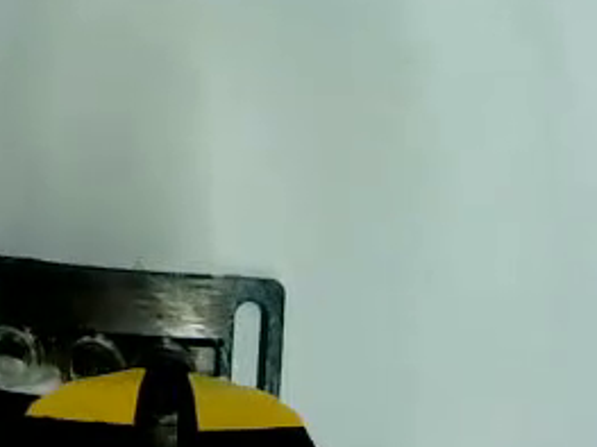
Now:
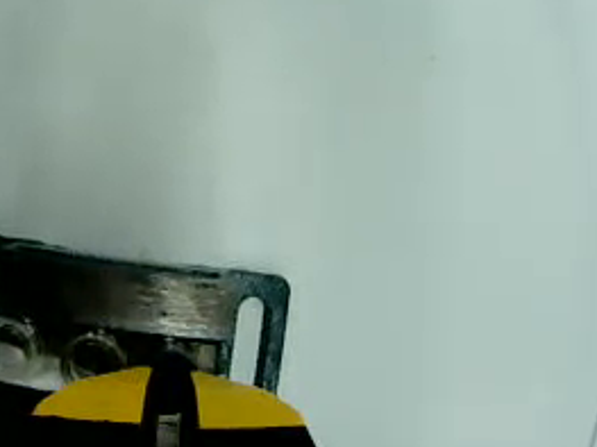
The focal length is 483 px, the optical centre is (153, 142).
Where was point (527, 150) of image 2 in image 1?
[512, 142]
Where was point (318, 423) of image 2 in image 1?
[316, 424]
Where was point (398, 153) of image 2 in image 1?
[382, 153]
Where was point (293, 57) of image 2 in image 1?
[274, 69]
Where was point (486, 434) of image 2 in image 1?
[497, 425]
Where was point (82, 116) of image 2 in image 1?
[73, 137]
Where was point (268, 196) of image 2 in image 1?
[257, 202]
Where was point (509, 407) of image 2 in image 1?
[517, 396]
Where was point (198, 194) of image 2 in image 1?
[189, 204]
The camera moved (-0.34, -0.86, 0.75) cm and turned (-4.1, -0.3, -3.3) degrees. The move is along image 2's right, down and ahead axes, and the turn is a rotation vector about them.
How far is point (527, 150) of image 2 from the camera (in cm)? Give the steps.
Match in image 1: (512, 142)
Lens distortion: too large to triangulate
Estimated depth ≈ 21.1 cm
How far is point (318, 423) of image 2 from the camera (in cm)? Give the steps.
Match in image 1: (316, 424)
Lens distortion: too large to triangulate
Estimated depth ≈ 17.7 cm
